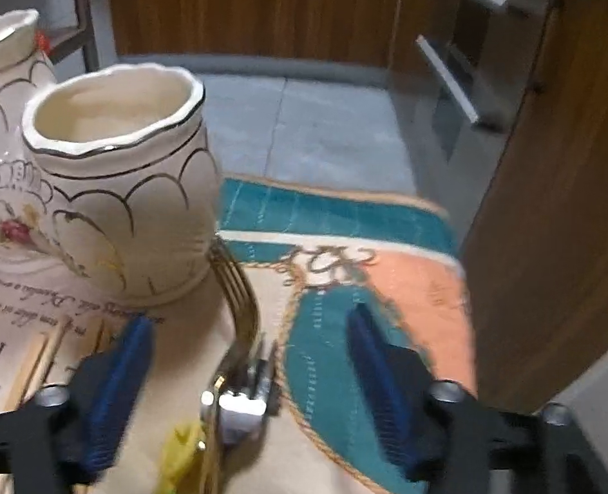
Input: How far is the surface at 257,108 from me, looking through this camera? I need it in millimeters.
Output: 1381 mm
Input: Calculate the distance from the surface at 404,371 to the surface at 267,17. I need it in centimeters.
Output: 158.1 cm
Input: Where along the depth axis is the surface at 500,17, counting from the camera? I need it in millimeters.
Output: 539 mm
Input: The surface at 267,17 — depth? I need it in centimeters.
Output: 136.3 cm
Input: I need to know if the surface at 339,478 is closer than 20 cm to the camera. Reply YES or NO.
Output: YES
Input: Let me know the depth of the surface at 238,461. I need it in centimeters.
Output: 14.2 cm
